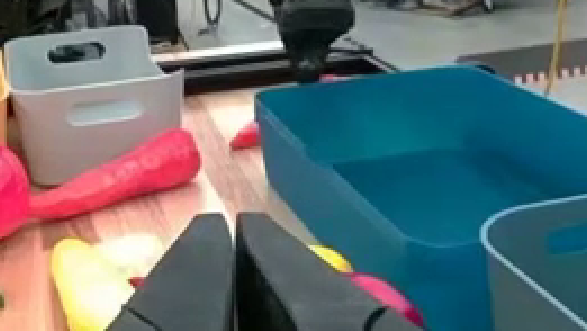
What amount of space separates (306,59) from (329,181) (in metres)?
0.231

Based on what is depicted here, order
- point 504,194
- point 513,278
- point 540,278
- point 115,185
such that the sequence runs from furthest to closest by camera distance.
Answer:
point 504,194 → point 115,185 → point 540,278 → point 513,278

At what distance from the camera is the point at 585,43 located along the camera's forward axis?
429.2cm

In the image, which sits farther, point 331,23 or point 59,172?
point 331,23

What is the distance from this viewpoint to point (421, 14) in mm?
5005

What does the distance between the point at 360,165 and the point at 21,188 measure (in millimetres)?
269

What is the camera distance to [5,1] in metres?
0.671

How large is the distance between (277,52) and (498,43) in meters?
3.634

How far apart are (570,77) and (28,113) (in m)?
3.626

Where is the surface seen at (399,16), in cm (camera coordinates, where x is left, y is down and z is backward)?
(-66.7, -97.8, -496.5)

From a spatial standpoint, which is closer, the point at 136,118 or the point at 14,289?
the point at 14,289

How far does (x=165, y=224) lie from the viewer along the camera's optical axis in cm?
50.5

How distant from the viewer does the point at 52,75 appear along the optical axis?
0.675 metres

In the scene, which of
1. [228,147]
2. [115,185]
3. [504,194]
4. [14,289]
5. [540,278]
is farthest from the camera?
[228,147]

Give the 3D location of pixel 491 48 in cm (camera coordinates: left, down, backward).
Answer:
(-103.9, -63.7, -417.3)

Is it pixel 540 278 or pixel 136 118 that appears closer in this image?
pixel 540 278

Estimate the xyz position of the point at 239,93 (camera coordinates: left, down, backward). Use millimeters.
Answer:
(59, -76, -773)

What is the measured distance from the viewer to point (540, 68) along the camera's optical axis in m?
3.798

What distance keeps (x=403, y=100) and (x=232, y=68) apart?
0.845 feet

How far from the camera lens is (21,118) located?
50.7 cm

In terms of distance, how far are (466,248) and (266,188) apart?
9.11 inches

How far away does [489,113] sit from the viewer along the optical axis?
23.77 inches

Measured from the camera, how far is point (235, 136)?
63.8cm
